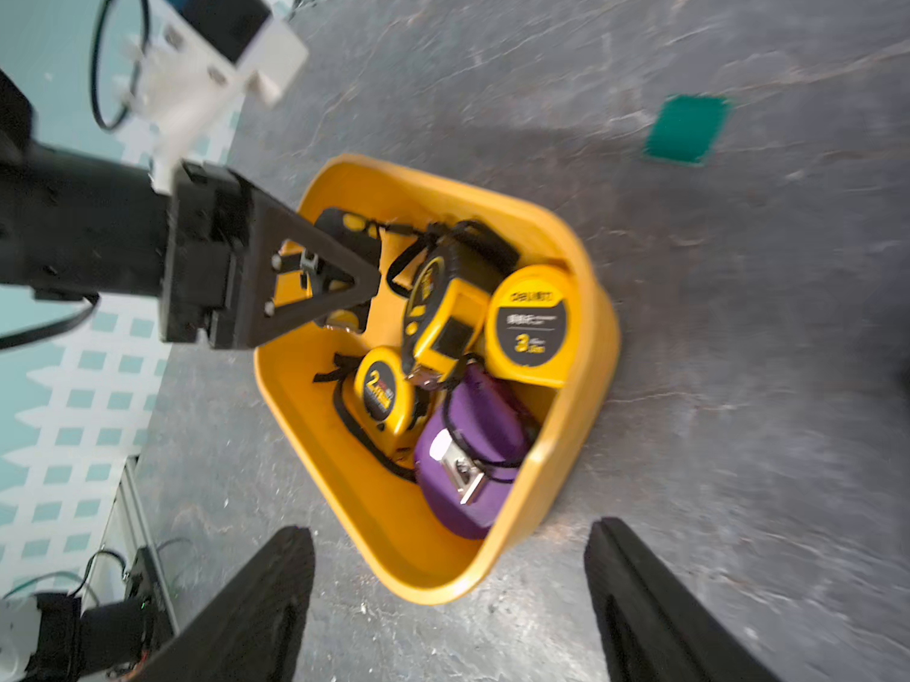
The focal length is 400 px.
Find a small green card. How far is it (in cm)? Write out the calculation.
Position in the image: (684, 133)
Opposite edges: (658, 115), (715, 140)
Span in pixels = √((715 − 658)² + (140 − 115)²) = 62 px
Physical span ≈ 2.9 cm
Distance from the camera = focal length × physical span / span in pixels = 400 × 2.9 / 62 = 18.7 cm
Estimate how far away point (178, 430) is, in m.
0.56
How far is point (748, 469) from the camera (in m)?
0.15
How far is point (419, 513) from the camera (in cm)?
22.1
